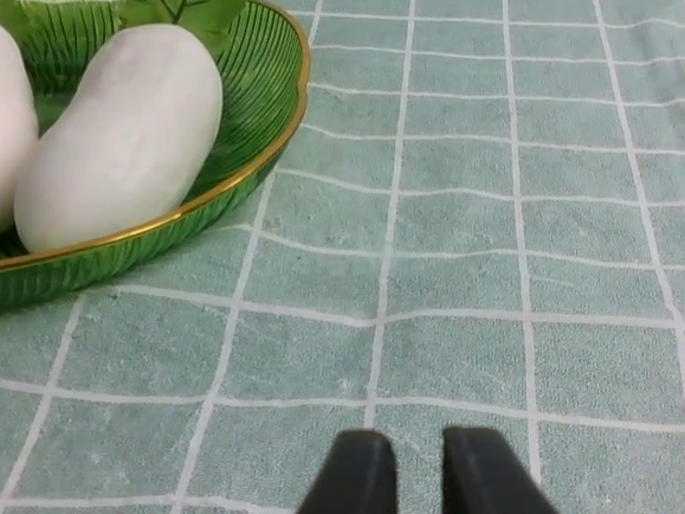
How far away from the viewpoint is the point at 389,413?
31.6 cm

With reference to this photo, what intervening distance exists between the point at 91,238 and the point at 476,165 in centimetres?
16.3

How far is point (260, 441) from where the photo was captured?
12.18 inches

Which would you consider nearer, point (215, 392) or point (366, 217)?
point (215, 392)

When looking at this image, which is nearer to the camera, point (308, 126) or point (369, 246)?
point (369, 246)

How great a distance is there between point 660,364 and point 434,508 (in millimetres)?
92

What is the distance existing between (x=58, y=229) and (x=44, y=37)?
177mm

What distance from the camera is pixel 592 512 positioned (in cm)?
28.7

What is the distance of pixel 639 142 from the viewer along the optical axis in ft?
1.456

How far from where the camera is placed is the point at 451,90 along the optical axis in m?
0.485

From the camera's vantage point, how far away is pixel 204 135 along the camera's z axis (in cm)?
39.0

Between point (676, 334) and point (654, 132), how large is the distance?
135mm

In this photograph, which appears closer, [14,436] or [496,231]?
[14,436]

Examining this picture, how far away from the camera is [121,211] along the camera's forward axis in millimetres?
346

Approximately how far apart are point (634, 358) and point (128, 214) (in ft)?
0.548

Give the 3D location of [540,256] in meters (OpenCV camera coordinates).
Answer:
(0.070, 0.000, 0.379)

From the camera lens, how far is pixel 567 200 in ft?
1.340

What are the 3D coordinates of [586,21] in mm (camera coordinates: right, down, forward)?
(125, -120, 542)

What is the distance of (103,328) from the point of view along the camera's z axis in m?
0.348

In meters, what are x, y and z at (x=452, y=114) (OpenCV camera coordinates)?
(0.048, -0.062, 0.466)

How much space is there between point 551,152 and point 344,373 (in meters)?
0.157

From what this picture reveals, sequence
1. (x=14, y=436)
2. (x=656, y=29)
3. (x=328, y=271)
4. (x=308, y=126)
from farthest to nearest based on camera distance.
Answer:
(x=656, y=29)
(x=308, y=126)
(x=328, y=271)
(x=14, y=436)

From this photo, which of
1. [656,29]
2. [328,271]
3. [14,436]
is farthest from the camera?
[656,29]
